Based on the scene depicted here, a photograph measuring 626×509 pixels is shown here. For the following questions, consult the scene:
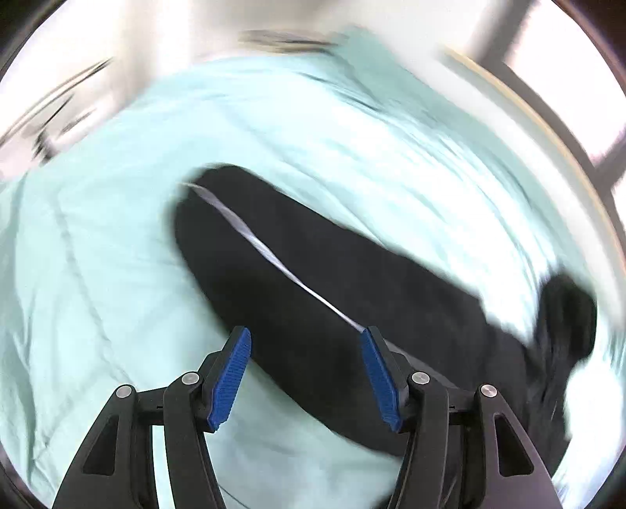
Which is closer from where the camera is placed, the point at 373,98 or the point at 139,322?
the point at 139,322

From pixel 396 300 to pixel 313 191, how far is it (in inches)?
6.38

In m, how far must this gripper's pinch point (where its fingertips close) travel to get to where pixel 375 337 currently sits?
0.04

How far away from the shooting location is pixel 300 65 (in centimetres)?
47.8

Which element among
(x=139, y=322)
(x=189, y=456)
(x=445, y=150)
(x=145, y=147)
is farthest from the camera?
(x=445, y=150)

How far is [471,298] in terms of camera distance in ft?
0.89

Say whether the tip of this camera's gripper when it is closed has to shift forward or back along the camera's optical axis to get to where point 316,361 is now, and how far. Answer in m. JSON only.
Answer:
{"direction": "forward", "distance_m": 0.065}

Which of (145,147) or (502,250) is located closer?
(145,147)

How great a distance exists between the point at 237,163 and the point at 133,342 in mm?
241

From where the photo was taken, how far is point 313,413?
0.604 feet

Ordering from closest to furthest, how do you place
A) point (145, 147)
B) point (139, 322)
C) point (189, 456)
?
1. point (189, 456)
2. point (139, 322)
3. point (145, 147)

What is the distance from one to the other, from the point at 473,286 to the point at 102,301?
0.46m

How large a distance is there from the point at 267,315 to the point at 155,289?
4.48 inches

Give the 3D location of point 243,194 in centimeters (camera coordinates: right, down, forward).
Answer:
(-7.0, -7.7, 24.8)

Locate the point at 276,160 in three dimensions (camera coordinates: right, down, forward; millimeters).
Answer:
(-42, -140, 299)

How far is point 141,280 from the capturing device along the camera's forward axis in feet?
0.65

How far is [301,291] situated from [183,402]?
15.8cm

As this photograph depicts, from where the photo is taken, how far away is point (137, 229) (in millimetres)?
216

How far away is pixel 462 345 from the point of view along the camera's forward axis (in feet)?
0.74

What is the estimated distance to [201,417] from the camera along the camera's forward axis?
0.06 meters

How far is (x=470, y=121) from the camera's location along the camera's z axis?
0.49 metres

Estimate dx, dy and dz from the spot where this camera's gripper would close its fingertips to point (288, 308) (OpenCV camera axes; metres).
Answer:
(-0.017, 0.003, 0.077)

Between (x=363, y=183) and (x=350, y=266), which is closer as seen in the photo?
(x=350, y=266)

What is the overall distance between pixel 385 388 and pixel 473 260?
1.079 feet

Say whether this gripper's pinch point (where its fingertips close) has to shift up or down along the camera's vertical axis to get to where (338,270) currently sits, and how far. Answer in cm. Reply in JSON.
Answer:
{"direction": "up", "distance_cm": 3.0}

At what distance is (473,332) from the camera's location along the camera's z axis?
0.24 metres

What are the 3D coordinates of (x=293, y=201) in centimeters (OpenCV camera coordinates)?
(-1.7, -7.3, 26.6)
